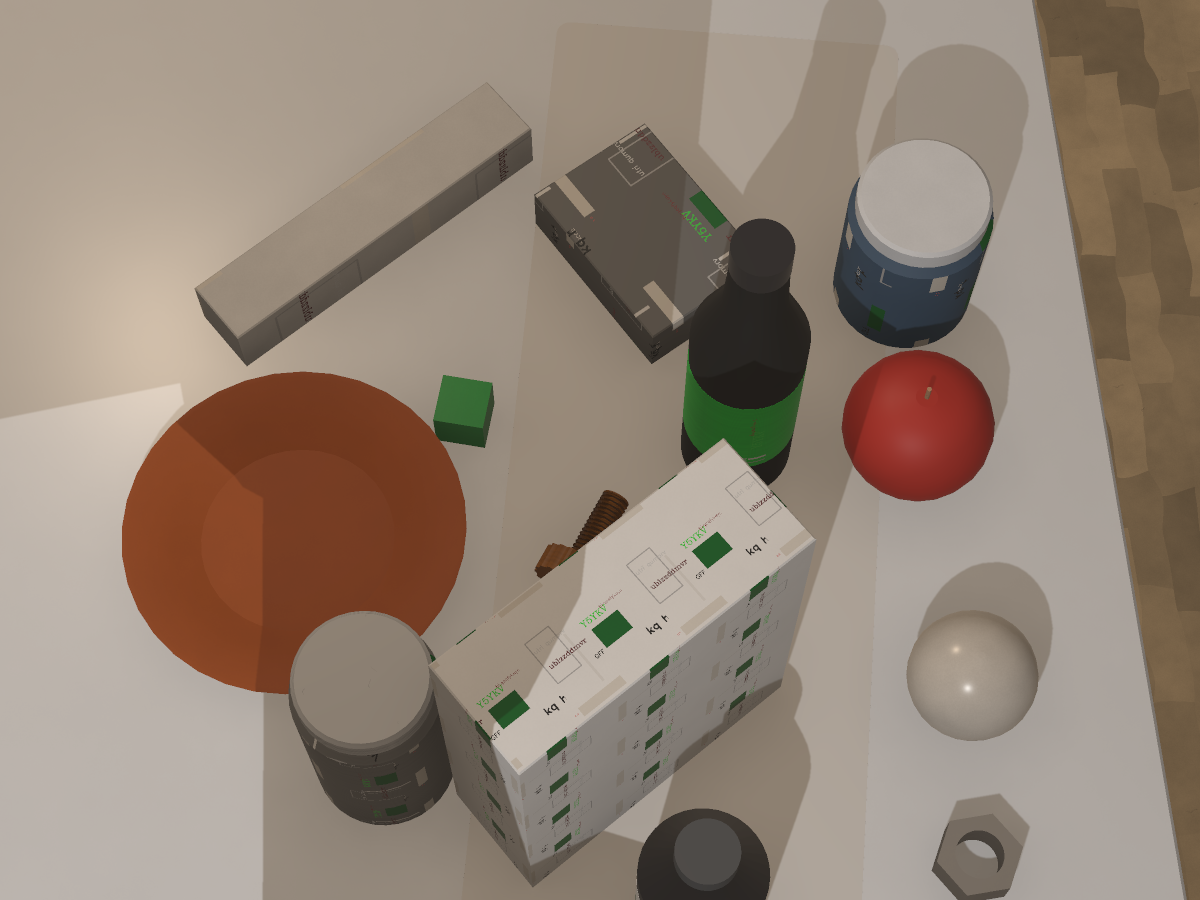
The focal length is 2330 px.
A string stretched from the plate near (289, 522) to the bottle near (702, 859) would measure 0.34 m.
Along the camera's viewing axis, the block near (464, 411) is 1.26 m out.
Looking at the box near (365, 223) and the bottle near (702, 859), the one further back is the box.
